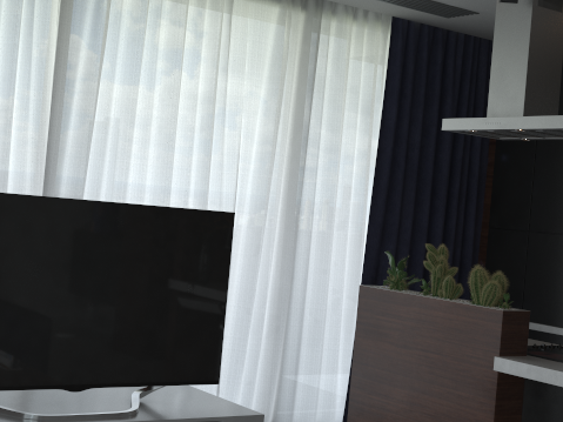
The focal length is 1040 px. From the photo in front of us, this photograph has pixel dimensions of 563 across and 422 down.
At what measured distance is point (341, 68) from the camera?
614 centimetres

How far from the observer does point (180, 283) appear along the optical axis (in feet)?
13.6

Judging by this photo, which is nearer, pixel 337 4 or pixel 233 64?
pixel 233 64

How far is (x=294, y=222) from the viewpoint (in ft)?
19.7

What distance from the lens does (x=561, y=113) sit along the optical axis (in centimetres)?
632

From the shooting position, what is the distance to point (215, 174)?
5.74 m

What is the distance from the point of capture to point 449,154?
6.57 metres

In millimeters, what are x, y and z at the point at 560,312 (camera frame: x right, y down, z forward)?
(1685, 611, 6220)

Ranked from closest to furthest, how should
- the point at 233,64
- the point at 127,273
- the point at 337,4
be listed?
the point at 127,273 < the point at 233,64 < the point at 337,4

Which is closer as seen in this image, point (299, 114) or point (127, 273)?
point (127, 273)

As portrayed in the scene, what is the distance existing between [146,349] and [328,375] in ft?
7.76

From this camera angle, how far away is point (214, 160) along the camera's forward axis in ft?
18.8

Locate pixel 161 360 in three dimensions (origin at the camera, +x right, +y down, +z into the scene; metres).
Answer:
(-0.47, 0.58, 4.12)

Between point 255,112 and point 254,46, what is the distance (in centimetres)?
37

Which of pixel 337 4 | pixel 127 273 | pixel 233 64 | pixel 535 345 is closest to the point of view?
pixel 127 273

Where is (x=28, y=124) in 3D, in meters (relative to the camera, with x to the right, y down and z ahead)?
(-1.24, -0.43, 5.18)

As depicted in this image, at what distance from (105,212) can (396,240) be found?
9.16ft

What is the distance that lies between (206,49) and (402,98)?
137cm

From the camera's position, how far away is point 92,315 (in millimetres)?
3949

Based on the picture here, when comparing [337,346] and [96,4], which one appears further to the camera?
[337,346]

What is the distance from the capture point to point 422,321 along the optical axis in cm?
499

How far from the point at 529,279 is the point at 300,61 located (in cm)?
198

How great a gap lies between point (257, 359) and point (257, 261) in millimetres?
562
